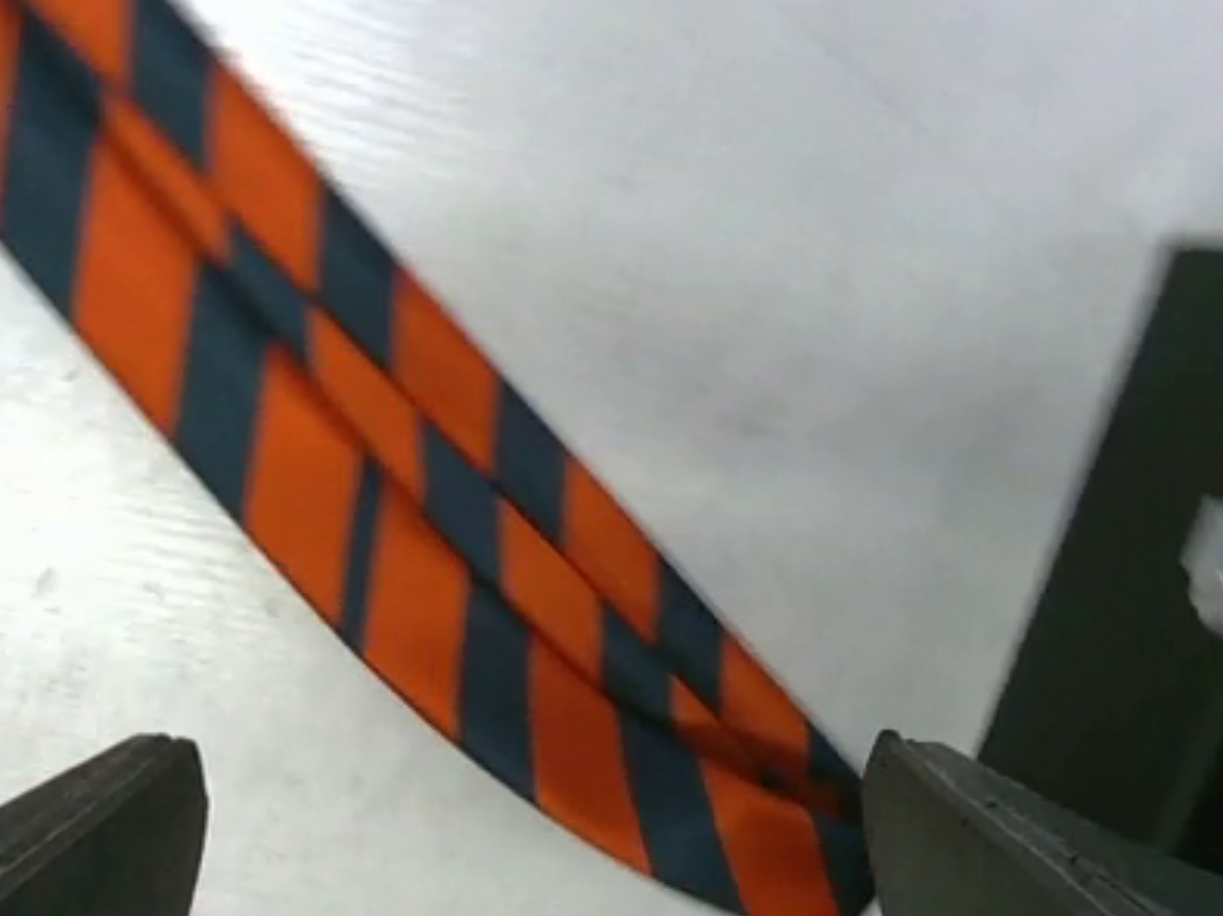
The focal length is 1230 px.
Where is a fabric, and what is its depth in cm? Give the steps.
Location: (296, 361)
Edges: (180, 458), (399, 265)
Size in pixels = √((399 − 180)² + (458 − 265)²) = 292 px
Physical size ≈ 6.6 cm
Depth = focal length × physical size ÷ size in pixels = 1230 × 6.6 ÷ 292 = 27.8 cm
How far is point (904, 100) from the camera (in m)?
0.28
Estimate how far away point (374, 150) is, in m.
0.27
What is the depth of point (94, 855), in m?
0.11
